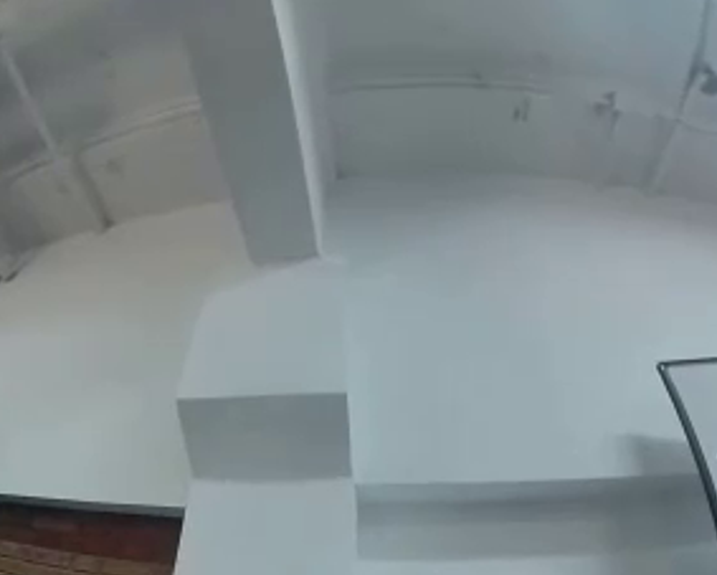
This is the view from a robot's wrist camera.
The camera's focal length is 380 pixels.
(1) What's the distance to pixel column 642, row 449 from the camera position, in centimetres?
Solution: Around 83.9 centimetres.
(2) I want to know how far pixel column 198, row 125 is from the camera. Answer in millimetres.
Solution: Around 1823 millimetres.
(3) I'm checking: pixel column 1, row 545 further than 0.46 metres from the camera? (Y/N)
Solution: Y.
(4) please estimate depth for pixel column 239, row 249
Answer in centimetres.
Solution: Around 167.0 centimetres.
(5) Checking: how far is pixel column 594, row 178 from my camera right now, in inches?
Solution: Around 80.3 inches.
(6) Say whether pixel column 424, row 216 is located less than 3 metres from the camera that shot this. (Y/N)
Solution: Y.
